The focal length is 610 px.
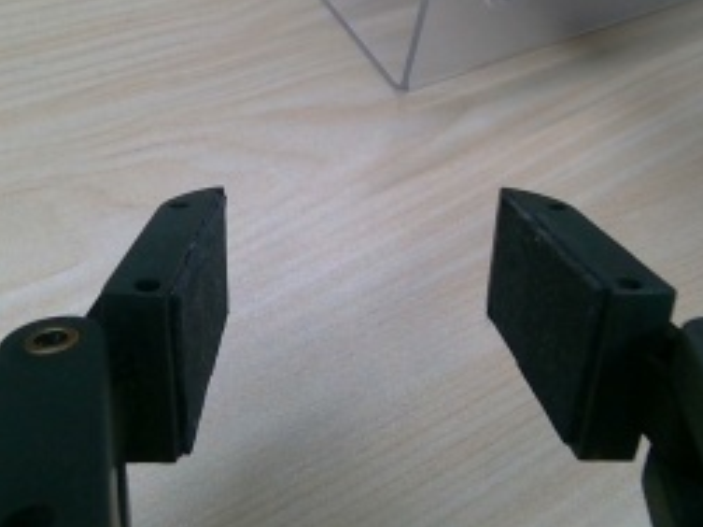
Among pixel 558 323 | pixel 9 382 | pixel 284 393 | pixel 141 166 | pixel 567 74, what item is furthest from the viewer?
pixel 567 74

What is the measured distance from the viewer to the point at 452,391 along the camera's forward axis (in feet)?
0.48

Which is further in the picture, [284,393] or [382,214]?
[382,214]

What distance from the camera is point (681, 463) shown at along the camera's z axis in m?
0.07

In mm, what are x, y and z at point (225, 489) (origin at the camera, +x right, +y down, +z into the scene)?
(-27, 48, 129)

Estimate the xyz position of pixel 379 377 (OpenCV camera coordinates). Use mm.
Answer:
(6, 27, 146)

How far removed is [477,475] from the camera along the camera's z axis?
0.14m

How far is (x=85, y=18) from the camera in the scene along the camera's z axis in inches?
7.78

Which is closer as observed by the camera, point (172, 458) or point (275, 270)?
point (172, 458)

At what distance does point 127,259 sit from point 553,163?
14.6 centimetres

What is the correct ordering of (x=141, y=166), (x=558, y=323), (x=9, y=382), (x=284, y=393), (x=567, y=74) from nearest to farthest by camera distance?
(x=9, y=382) → (x=558, y=323) → (x=284, y=393) → (x=141, y=166) → (x=567, y=74)

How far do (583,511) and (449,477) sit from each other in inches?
1.18

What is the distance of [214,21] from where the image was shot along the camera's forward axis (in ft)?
0.67

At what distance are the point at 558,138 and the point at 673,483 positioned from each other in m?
0.14

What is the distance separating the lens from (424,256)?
16.5 centimetres

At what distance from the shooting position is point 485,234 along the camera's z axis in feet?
0.56

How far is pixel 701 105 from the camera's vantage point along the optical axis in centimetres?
21.3

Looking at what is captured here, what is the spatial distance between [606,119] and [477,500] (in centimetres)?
13.3

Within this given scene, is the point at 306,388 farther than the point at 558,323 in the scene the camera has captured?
Yes

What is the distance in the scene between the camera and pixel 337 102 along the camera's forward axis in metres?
0.19

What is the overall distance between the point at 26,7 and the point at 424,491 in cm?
19.6

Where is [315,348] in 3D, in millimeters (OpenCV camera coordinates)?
(-9, 21, 148)
